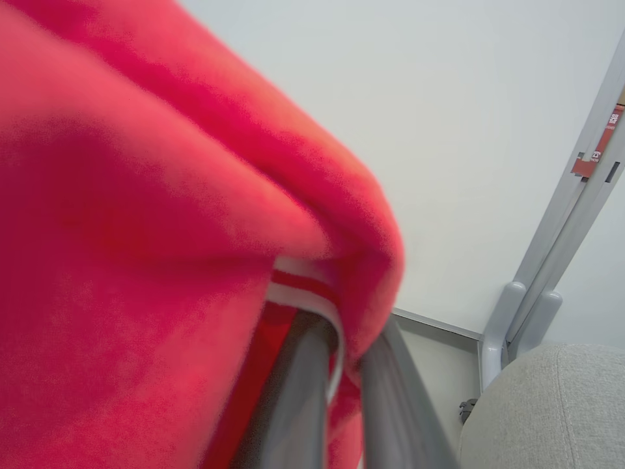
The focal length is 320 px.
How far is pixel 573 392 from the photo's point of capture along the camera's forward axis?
0.297m

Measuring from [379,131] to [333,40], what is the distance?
6.97 inches

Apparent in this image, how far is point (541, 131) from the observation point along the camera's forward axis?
1.592ft

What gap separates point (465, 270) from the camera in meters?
0.637

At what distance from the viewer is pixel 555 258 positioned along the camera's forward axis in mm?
559

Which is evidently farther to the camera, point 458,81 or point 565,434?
point 458,81

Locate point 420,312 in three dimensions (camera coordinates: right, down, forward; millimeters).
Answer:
(253, 184, 726)

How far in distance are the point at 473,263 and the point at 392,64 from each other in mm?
408

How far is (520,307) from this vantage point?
0.618 m

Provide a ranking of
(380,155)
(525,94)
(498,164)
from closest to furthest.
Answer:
(525,94) → (498,164) → (380,155)

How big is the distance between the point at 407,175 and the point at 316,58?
10.69 inches

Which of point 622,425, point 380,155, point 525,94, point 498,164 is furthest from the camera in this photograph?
point 380,155

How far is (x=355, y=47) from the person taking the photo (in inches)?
21.24

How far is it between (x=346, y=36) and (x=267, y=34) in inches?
6.00

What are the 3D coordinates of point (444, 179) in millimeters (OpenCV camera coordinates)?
(247, -101, 576)

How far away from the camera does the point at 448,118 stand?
53.1 centimetres

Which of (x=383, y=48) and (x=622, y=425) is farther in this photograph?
(x=383, y=48)

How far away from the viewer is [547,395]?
309 mm

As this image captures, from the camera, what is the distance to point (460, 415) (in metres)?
0.600

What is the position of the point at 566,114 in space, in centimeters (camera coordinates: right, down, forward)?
(39.6, -18.7, 46.2)

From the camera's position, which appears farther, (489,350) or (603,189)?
(489,350)

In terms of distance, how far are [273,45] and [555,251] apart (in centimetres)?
64.6

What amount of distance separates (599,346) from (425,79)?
457 mm
